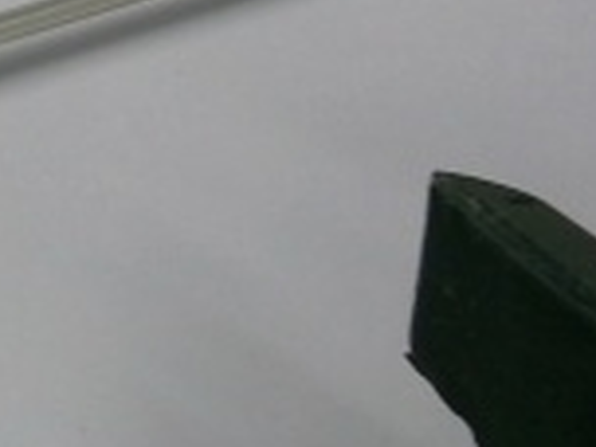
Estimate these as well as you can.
point 119,205 observed depth (mm): 197
point 582,37 observed depth (mm): 229
point 546,229 observed depth (mm): 92
point 460,374 observed depth (mm): 99
point 503,217 observed depth (mm): 95
point 566,296 observed depth (mm): 82
point 550,52 z distance from camera (mm): 226
